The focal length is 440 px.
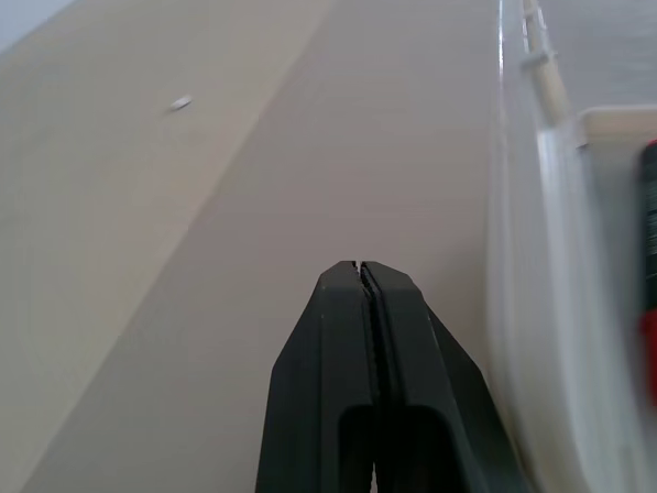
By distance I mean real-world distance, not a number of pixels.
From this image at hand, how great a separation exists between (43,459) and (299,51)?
12.33 inches

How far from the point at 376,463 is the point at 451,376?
0.67 inches

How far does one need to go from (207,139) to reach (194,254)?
104 mm

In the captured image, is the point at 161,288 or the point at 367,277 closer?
the point at 367,277

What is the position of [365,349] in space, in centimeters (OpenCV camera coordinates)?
(0.6, 1.5, 6.5)

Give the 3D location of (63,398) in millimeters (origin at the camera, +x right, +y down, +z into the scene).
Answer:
(-111, 64, 180)

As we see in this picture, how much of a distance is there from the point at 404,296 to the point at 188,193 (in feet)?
0.694

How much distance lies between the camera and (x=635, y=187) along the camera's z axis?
0.160 meters

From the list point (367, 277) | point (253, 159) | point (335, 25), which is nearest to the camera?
point (367, 277)

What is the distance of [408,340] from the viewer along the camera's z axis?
0.210 feet

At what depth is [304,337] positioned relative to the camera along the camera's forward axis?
0.068 m

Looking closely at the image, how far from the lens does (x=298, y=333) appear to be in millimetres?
69

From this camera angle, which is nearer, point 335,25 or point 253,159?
point 253,159

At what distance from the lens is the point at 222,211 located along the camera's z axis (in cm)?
24.0

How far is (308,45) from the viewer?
350mm

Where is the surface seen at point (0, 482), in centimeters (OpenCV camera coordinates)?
(-12.3, 8.9, 16.0)

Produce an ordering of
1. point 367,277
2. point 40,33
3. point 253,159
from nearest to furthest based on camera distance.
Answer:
point 367,277 → point 253,159 → point 40,33

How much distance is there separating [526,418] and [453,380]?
0.055 feet

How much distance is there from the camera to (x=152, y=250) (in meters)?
0.231

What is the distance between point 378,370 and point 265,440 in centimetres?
1.9

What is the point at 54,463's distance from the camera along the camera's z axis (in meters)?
0.161

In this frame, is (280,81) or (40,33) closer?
(280,81)

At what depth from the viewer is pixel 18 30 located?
1.613ft
